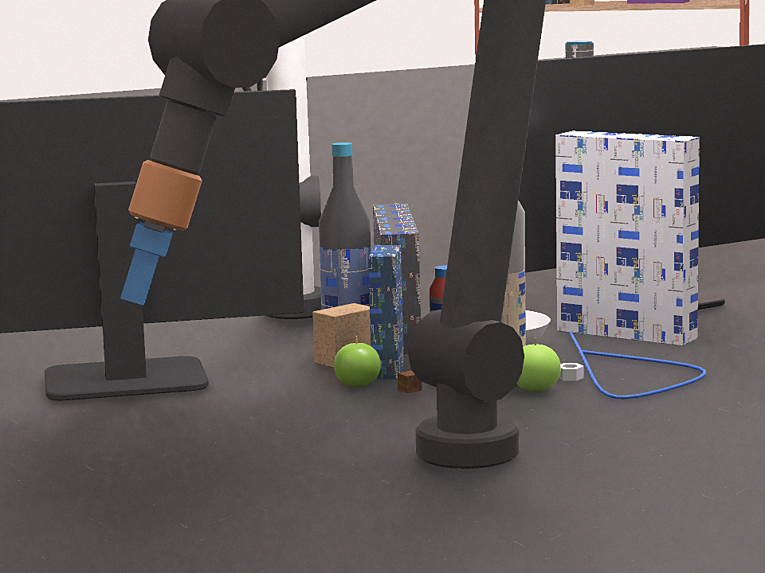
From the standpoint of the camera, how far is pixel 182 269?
8.118 ft

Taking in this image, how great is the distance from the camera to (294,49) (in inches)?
111.91

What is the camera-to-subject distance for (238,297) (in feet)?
8.193

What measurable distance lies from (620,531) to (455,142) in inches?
132.54

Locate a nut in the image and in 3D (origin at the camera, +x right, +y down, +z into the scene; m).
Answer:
[571,372], at (0.256, 0.116, 2.424)

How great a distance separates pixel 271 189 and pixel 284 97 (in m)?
0.129

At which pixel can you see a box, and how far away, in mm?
(386,308), 2443 mm

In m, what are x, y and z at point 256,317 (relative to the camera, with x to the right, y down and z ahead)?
(-0.202, 0.049, 2.880)

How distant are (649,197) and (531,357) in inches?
15.13

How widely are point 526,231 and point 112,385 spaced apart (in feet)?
2.312

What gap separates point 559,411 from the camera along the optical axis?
2279 millimetres

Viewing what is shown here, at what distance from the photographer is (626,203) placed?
261.9 centimetres

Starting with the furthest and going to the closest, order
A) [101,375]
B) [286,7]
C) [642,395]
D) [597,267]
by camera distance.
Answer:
[597,267] > [101,375] > [642,395] > [286,7]

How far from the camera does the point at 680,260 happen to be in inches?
101.80

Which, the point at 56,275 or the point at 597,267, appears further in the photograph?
the point at 597,267

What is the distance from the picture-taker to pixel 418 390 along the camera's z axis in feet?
7.856

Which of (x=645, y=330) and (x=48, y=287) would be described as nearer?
(x=48, y=287)

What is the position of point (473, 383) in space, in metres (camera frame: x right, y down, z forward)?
(0.103, 0.110, 2.027)

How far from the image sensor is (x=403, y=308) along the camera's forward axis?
2.591 metres
